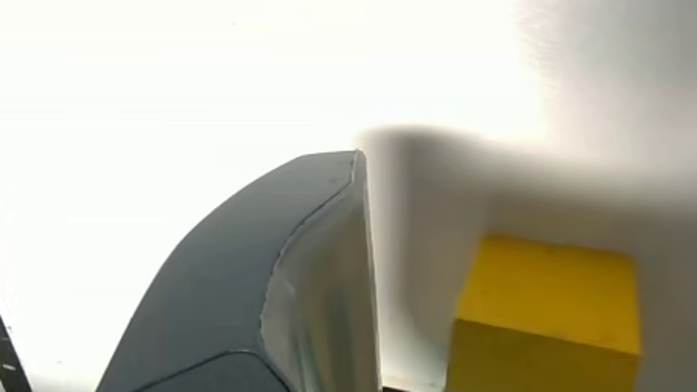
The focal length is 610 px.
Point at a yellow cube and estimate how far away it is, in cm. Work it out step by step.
Location: (545, 338)
Edge pixels: (456, 314), (640, 341)
Span in the image = √((640 - 456)² + (341 - 314)²) = 186 px
Physical span ≈ 3.9 cm
Distance from the camera = focal length × physical span / span in the image = 610 × 3.9 / 186 = 12.8 cm
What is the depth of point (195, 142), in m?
0.19
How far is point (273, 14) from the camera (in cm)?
16.1
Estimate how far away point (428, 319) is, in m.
0.19
